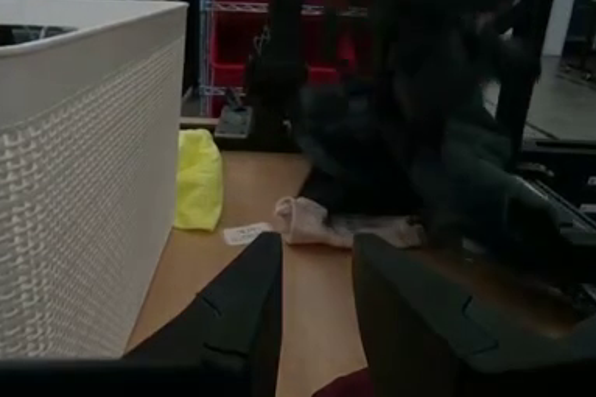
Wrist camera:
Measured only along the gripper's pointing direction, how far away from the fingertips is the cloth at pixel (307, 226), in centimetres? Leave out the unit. 36.5
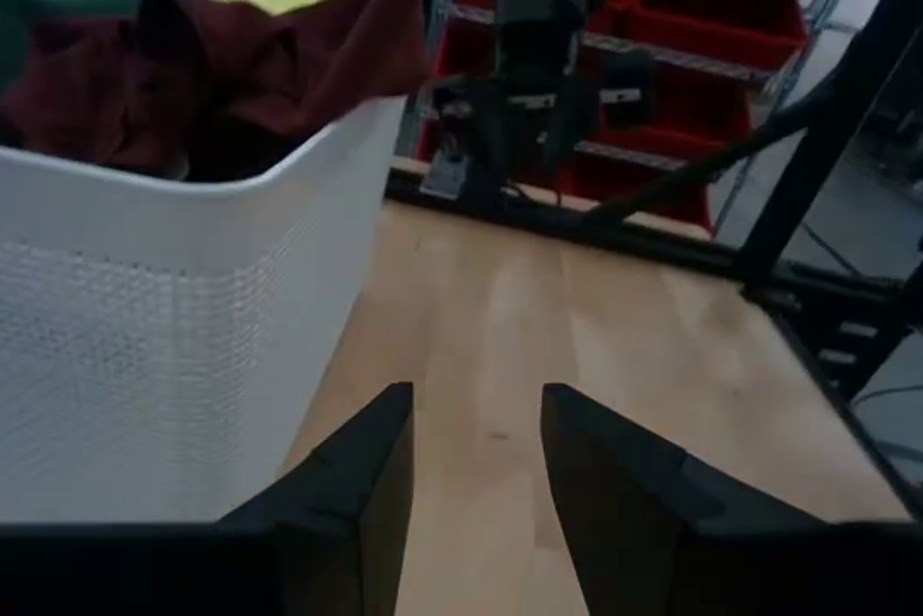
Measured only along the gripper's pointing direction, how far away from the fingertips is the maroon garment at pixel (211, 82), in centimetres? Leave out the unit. 15.0
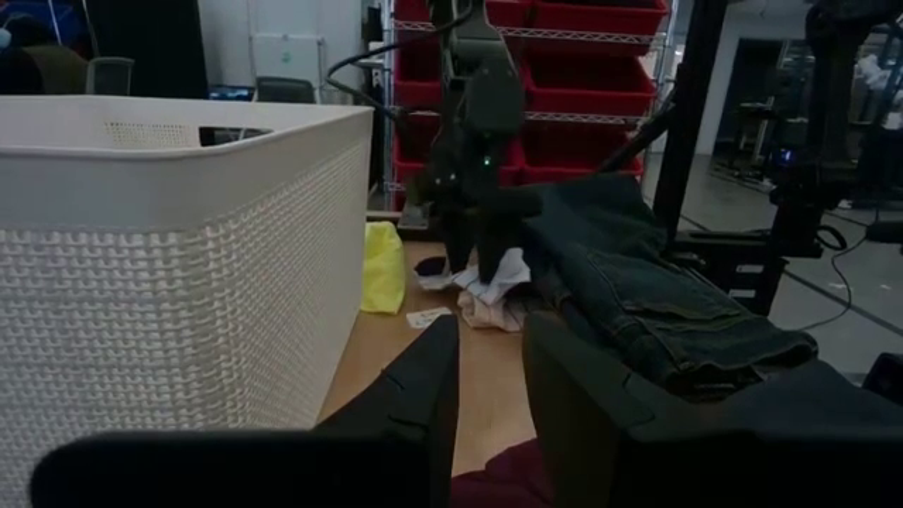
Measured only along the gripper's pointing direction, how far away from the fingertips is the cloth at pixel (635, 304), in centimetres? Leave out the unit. 30.3
